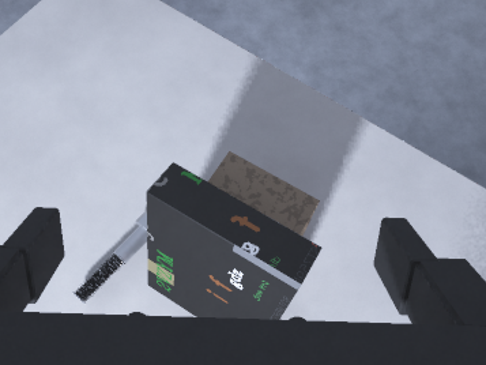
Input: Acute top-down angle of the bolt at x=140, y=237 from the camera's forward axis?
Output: 36 deg
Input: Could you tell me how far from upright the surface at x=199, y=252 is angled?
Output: 14 deg
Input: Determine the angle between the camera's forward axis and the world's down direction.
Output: 25 deg
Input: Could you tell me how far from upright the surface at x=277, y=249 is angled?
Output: 76 deg
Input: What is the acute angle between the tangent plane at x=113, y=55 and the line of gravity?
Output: 90 deg
